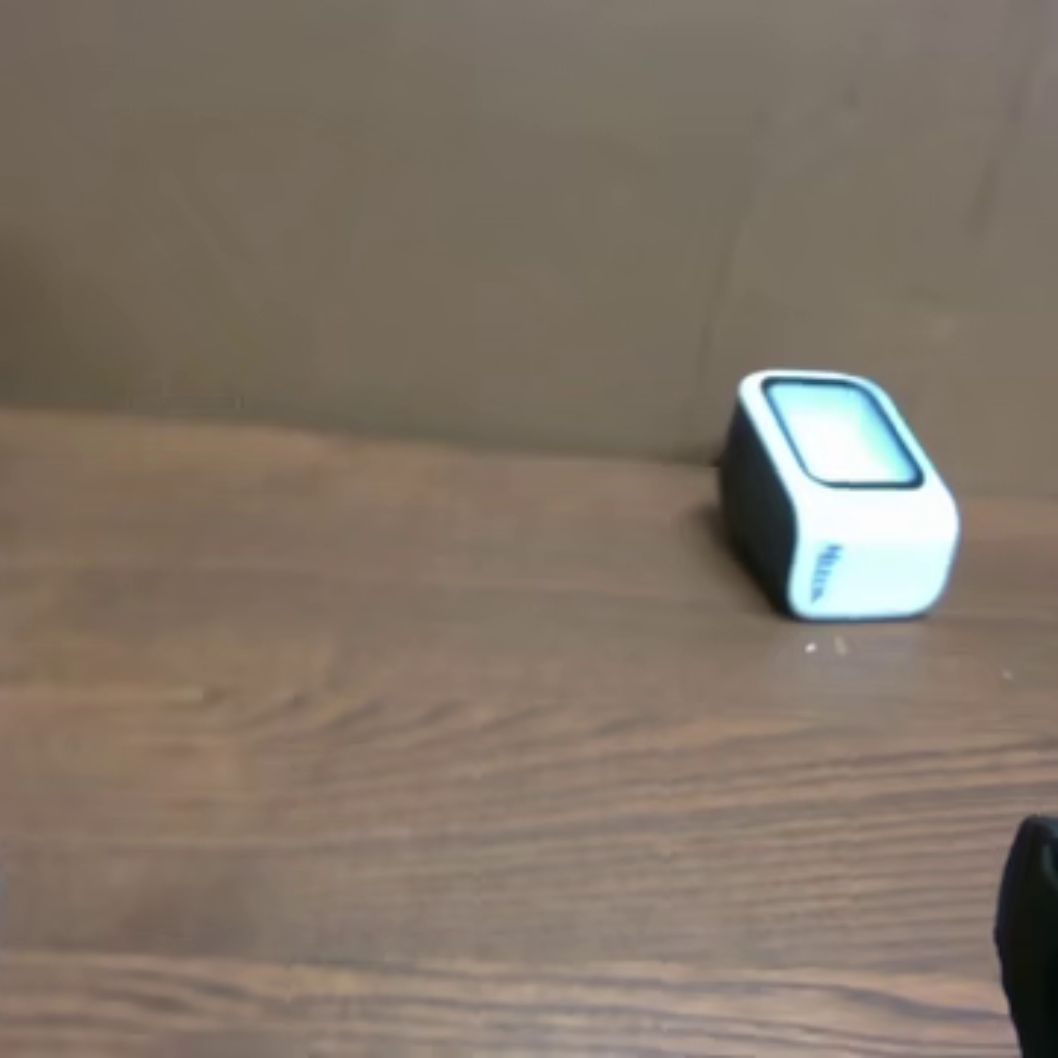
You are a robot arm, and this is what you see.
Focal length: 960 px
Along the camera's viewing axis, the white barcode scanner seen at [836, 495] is 46.0 cm out.
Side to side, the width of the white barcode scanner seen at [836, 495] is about 11.6 cm.
